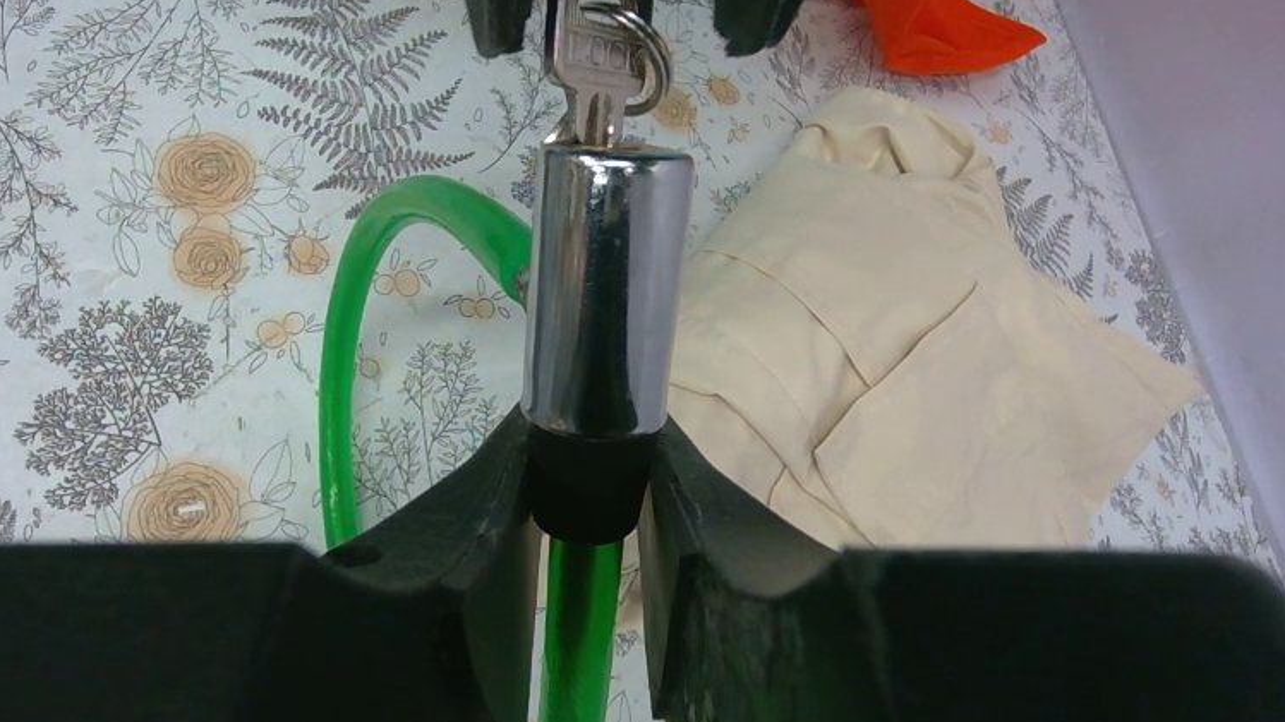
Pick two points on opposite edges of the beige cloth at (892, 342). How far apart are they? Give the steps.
Real size ≈ 23.7 cm
Edges: (738, 211), (1093, 513)
Size in the image = sqrt((1093 - 738)^2 + (513 - 211)^2) = 466 px
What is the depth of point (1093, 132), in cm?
53.2
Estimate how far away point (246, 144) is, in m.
0.332
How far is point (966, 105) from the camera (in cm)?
49.6
